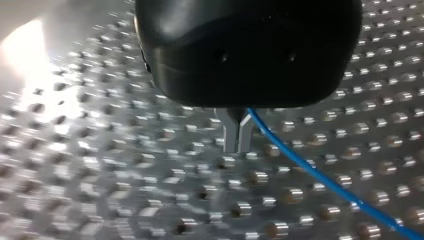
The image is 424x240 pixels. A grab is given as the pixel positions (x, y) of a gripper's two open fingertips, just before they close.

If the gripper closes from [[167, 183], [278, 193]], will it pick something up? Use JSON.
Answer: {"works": false, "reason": "misses"}

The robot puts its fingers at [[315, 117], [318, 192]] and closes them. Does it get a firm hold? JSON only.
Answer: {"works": false, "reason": "misses"}

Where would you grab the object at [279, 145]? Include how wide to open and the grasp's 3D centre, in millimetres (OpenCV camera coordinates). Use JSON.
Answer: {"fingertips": [[253, 179], [283, 113]], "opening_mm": 49, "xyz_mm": [30, 8, 170]}

